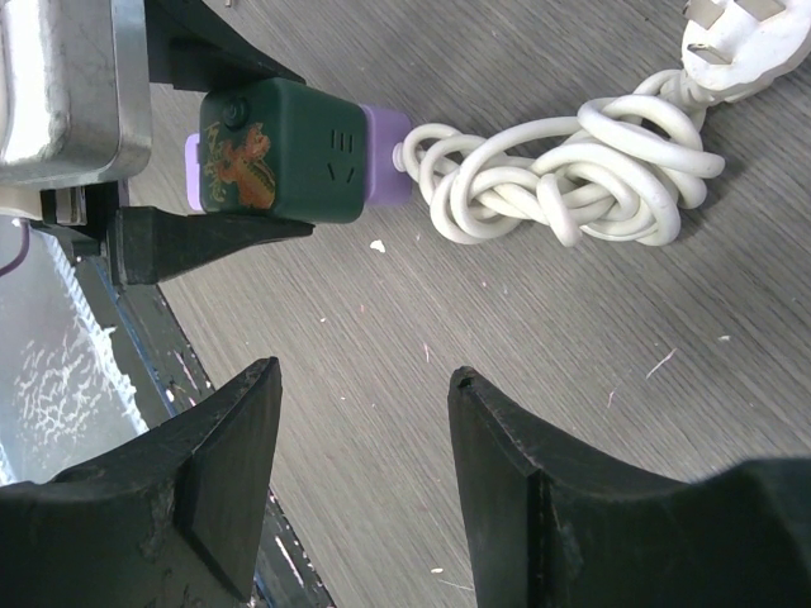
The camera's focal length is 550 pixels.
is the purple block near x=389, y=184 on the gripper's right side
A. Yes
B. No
A

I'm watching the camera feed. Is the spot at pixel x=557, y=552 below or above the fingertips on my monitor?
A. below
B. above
A

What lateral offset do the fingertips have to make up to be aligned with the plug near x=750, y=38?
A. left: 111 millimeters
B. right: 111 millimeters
B

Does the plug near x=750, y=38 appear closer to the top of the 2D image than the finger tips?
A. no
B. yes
B

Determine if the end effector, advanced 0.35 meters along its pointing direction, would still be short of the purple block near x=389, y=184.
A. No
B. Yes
A

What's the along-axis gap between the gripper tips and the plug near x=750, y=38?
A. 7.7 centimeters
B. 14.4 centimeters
A

